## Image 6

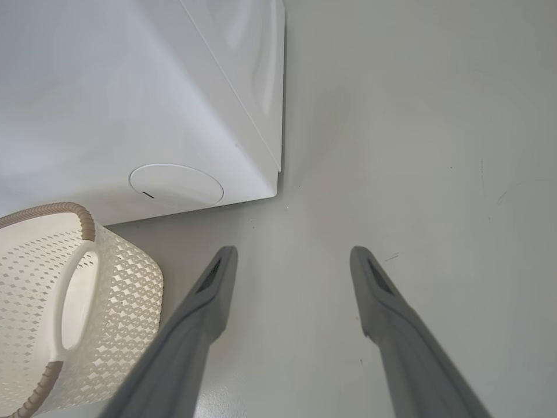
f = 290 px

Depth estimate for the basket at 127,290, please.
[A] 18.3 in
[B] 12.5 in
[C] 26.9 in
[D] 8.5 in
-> B
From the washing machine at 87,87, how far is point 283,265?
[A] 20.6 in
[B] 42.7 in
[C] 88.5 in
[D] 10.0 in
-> D
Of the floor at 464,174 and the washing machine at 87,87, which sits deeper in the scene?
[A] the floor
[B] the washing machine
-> A
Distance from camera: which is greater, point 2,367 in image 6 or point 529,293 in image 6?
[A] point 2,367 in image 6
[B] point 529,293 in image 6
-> A
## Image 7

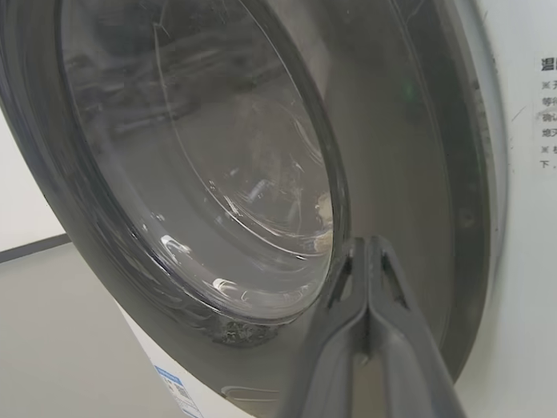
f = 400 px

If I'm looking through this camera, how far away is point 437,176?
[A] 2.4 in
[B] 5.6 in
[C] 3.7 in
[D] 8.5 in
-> B
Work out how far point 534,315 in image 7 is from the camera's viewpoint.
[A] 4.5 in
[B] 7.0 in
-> B
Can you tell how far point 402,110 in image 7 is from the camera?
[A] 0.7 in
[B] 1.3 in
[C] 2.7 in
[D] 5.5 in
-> D
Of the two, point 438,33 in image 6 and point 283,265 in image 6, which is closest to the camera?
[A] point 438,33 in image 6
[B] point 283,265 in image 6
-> B
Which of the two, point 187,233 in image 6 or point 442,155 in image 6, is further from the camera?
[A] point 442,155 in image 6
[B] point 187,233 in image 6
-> B
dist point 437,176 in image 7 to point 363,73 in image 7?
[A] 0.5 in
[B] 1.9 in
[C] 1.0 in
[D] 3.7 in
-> B
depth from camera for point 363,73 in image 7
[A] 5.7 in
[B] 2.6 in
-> A
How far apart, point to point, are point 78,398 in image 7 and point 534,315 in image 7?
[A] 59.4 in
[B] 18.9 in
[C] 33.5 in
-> C
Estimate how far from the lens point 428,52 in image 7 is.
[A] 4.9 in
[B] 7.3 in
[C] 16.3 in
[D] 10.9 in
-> A
